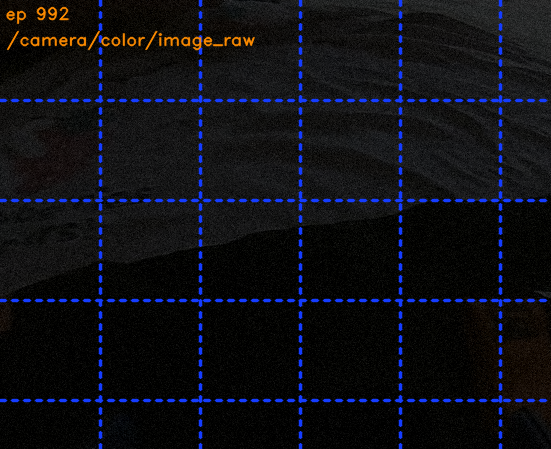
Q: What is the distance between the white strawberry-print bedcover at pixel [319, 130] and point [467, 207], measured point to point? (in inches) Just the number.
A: 5.4
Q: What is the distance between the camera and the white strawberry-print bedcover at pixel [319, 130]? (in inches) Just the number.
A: 14.2
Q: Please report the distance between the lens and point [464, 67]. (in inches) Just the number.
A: 18.7
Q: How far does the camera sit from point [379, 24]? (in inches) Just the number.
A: 20.2
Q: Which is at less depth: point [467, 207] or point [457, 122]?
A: point [467, 207]
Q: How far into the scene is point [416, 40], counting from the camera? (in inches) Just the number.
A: 19.4
